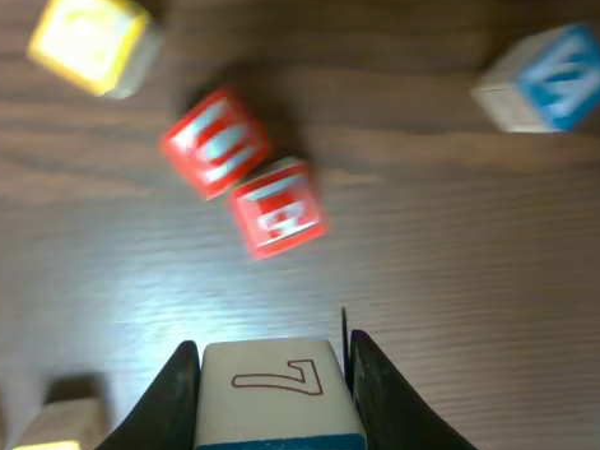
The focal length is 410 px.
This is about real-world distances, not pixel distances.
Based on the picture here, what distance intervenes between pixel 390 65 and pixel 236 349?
146mm

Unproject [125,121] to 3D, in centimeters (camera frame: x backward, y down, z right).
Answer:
(-17.3, -4.5, -7.6)

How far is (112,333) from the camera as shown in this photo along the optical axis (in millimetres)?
194

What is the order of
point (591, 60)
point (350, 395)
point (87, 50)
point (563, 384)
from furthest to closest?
point (563, 384)
point (591, 60)
point (87, 50)
point (350, 395)

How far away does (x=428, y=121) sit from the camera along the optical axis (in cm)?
19.2

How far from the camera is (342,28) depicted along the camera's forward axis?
0.584 ft

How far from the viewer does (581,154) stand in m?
0.207

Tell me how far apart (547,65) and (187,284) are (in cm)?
17.3

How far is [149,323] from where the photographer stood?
196 mm

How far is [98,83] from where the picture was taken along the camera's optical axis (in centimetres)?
14.1

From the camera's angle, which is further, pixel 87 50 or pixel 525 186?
pixel 525 186

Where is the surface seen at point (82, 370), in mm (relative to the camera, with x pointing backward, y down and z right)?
(-196, 72, -108)

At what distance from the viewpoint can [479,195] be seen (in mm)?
205

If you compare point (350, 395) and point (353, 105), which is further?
point (353, 105)

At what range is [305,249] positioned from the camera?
0.651ft

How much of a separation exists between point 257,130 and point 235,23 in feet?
0.175

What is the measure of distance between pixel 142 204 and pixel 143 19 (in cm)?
7.7

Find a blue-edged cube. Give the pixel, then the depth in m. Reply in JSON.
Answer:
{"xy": [274, 370], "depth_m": 0.083}
